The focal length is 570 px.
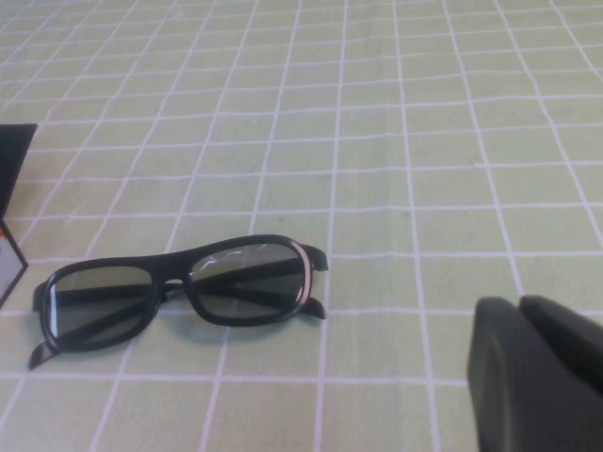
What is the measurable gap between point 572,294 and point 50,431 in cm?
26.7

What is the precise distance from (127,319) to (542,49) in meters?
0.415

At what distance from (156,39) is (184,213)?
31.6 cm

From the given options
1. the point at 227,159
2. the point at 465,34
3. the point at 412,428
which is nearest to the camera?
the point at 412,428

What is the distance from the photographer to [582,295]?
0.295m

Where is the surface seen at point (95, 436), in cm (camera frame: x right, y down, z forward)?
(-9.5, 9.3, 26.8)

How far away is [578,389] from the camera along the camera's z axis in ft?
0.266

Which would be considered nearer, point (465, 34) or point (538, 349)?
point (538, 349)

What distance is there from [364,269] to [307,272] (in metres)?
0.039

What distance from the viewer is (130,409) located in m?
0.277

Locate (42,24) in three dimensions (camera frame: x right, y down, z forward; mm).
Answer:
(-309, -258, 693)

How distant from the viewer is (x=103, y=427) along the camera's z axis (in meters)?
0.271

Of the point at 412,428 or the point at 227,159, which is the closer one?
the point at 412,428

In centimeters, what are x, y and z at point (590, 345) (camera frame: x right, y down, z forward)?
(4.7, 1.7, 9.4)

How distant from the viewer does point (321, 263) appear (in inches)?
13.07

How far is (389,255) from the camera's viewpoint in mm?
333

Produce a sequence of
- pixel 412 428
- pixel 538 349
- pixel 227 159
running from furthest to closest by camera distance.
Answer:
pixel 227 159
pixel 412 428
pixel 538 349

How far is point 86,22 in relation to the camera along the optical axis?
0.683 meters

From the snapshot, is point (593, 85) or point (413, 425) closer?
point (413, 425)

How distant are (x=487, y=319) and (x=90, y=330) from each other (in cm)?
25.3

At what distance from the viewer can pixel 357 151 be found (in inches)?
16.47

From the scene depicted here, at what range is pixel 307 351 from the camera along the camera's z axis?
0.289m

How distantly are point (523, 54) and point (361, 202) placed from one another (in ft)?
0.795
